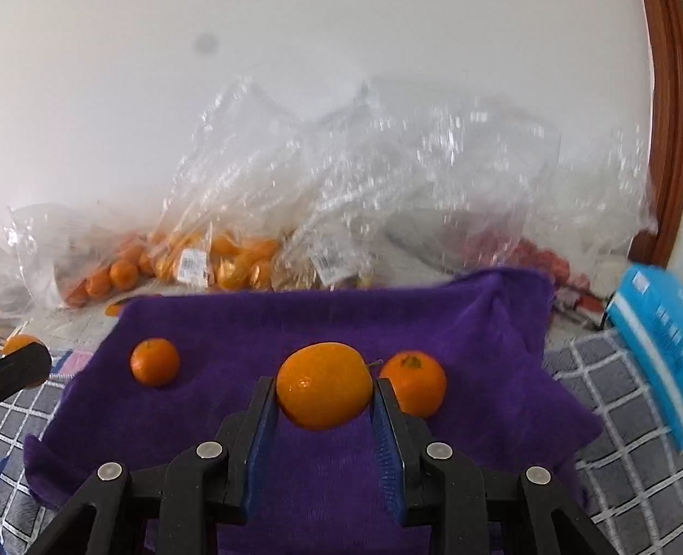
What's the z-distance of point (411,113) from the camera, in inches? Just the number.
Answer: 13.7
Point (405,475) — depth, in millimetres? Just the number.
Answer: 69
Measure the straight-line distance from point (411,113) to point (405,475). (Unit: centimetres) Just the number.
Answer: 37.1
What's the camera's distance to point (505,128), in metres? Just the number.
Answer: 0.194
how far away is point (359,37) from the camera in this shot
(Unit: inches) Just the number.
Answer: 12.1
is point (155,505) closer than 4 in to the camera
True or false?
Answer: True.
